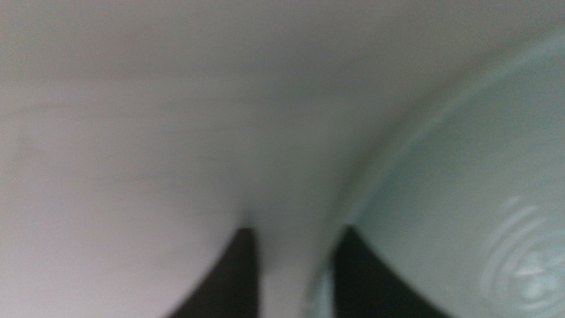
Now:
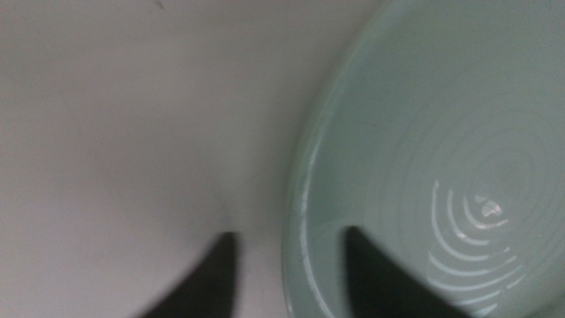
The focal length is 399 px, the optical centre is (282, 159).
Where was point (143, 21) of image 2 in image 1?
out of view
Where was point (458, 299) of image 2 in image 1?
on the gripper
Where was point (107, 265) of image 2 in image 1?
out of view
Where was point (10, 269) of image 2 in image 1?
out of view
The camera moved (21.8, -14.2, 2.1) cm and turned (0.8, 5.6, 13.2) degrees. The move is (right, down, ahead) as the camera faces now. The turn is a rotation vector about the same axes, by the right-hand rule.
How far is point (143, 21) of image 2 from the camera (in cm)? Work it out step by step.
Match in image 1: out of view, so can't triangulate
Estimated depth ≈ 9.7 cm
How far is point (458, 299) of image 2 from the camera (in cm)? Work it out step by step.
Match in image 1: it moves with the camera, so can't triangulate
Estimated depth ≈ 7.8 cm
